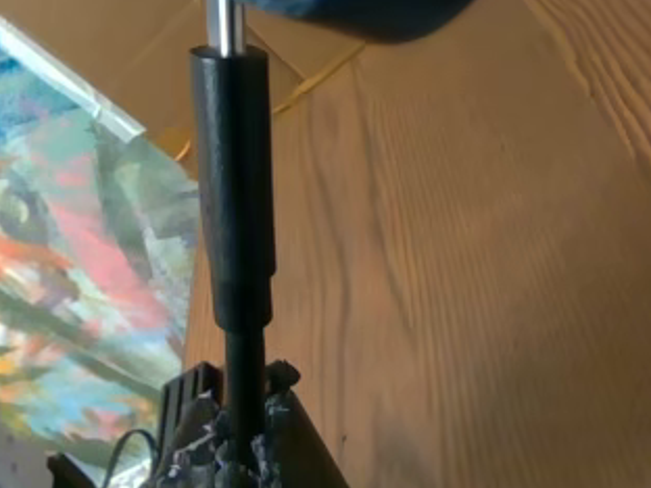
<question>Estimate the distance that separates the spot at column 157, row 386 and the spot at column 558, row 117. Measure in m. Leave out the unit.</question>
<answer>0.974</answer>
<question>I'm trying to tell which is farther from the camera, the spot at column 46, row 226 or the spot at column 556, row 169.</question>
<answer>spot at column 46, row 226</answer>
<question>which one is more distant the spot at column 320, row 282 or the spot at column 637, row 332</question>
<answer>spot at column 320, row 282</answer>
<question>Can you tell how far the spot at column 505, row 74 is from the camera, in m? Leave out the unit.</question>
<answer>0.605</answer>
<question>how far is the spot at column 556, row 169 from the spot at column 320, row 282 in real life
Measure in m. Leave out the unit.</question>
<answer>0.218</answer>
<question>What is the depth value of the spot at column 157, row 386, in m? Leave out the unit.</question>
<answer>1.285</answer>
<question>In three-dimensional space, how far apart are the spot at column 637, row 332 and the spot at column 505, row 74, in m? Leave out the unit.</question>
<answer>0.283</answer>
